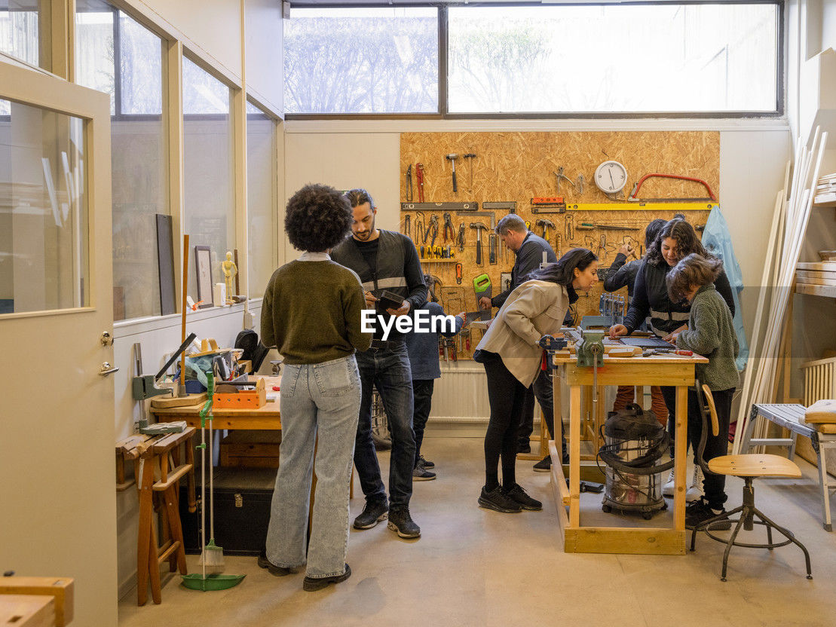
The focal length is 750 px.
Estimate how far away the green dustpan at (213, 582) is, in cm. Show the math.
Edge pixels: (181, 577), (244, 579)
True span ~ 25.1 cm
Span in pixels = sqrt((244 - 181)**2 + (579 - 577)**2) = 63 px
Depth = focal length * true span / span in pixels = 750 * 25.1 / 63 = 298.8 cm
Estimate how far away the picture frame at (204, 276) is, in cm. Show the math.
Edge pixels: (202, 245), (206, 307)
True span ~ 32.6 cm
Span in pixels = sqrt((206 - 202)**2 + (307 - 245)**2) = 62 px
Depth = focal length * true span / span in pixels = 750 * 32.6 / 62 = 394.4 cm
